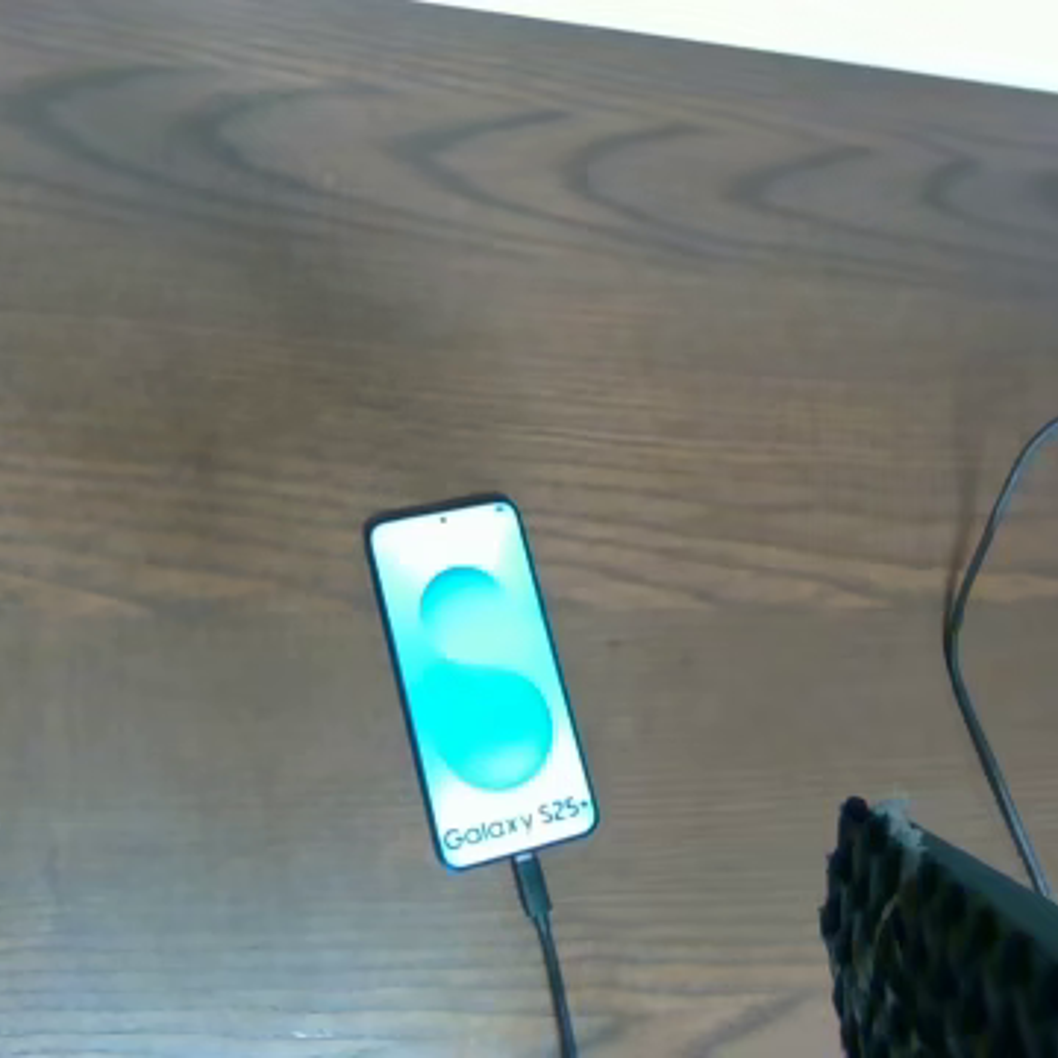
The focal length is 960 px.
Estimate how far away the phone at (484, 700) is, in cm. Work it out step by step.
Physical size ≈ 16.0 cm
Edges: (435, 503), (522, 851)
Size in pixels = sqrt((522 - 435)^2 + (851 - 503)^2) = 359 px
Depth = focal length * physical size / size in pixels = 960 * 16.0 / 359 = 42.8 cm
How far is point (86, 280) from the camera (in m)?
0.449
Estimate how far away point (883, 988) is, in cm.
9.2
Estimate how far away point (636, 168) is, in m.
0.540
